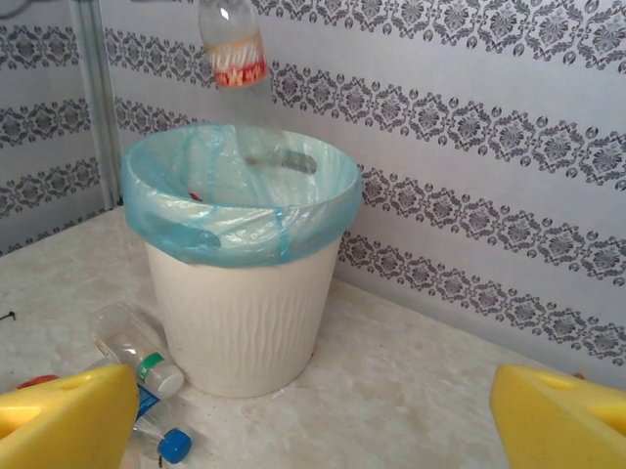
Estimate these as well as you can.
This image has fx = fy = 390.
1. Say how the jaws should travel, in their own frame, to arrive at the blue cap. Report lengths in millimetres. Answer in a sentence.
It's 149 millimetres left, 309 millimetres down and 205 millimetres forward.
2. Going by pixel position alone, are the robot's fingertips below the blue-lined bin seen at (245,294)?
Yes.
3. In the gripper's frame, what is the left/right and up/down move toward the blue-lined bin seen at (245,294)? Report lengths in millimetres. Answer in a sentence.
In the tool frame, pointing the fingers straight at the blue-lined bin seen at (245,294) calls for a shift of 69 millimetres left and 154 millimetres down.
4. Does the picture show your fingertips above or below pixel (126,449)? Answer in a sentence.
In the picture, the fingertips are above pixel (126,449).
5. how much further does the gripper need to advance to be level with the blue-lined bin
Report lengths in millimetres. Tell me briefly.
About 266 millimetres.
